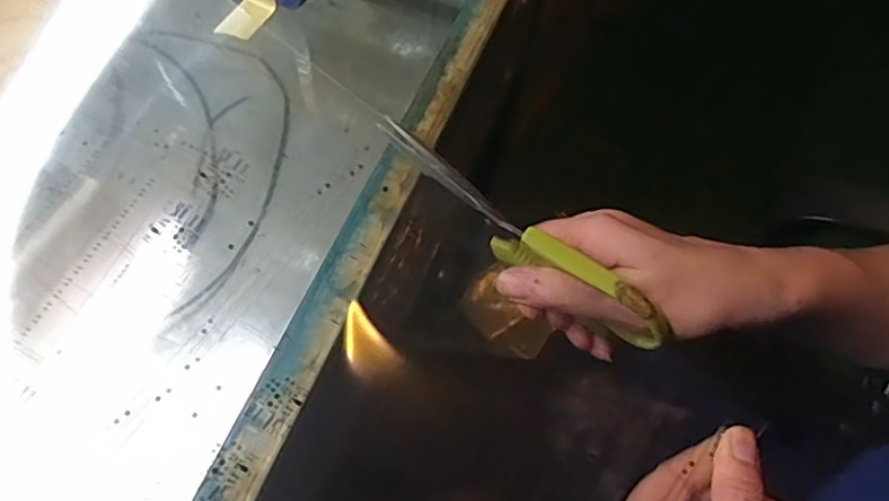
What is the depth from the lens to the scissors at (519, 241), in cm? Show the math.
Opposite edges: (378, 127), (668, 328)
Physical size across the line of sight ≈ 16.7 cm
Apparent size = √((668 − 378)² + (328 − 127)²) = 353 px
Focal length ≈ 630 px
Depth = focal length × physical size / apparent size = 630 × 16.7 / 353 = 29.8 cm
